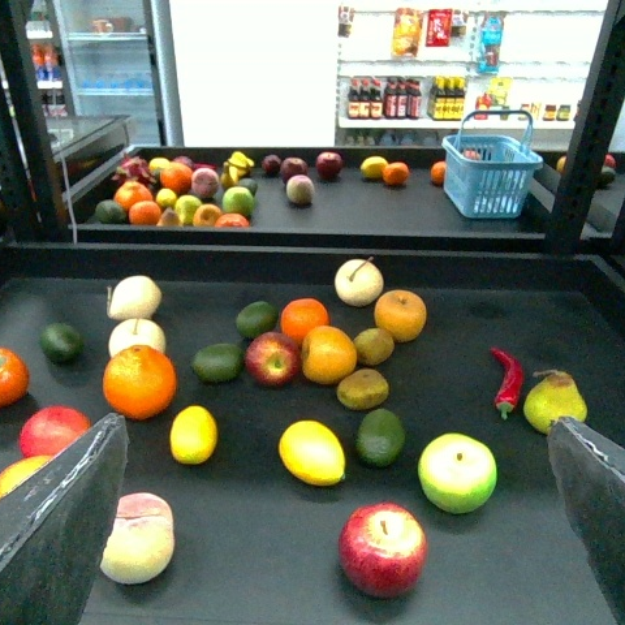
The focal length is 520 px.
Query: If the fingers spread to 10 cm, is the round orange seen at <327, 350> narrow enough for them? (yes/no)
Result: yes
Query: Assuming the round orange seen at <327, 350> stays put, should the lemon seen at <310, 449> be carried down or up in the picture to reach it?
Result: up
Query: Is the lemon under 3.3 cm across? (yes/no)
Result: no
